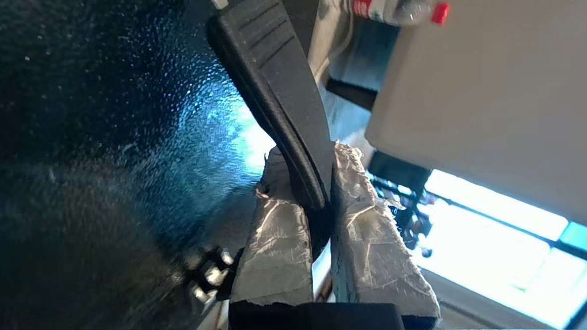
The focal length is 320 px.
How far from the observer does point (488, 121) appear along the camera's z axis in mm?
593

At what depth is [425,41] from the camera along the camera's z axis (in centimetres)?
60.9

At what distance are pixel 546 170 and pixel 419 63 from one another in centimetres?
29.3

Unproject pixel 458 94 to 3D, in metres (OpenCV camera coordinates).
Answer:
(0.306, -0.132, 0.605)

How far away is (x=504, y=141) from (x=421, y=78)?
188 millimetres

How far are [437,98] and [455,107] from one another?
0.04 metres

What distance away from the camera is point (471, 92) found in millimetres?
596

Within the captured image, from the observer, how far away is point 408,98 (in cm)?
64.6

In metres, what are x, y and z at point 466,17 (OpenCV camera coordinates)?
(0.303, -0.259, 0.571)

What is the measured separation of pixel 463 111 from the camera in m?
0.61

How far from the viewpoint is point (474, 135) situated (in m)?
0.61

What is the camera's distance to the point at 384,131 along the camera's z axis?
2.233 feet

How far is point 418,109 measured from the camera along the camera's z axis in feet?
2.11

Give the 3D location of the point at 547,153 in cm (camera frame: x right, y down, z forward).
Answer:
(44.1, -2.0, 56.4)

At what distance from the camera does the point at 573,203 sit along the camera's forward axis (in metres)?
0.56

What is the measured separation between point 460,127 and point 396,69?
6.58 inches

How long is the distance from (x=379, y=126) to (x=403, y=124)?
5.0cm
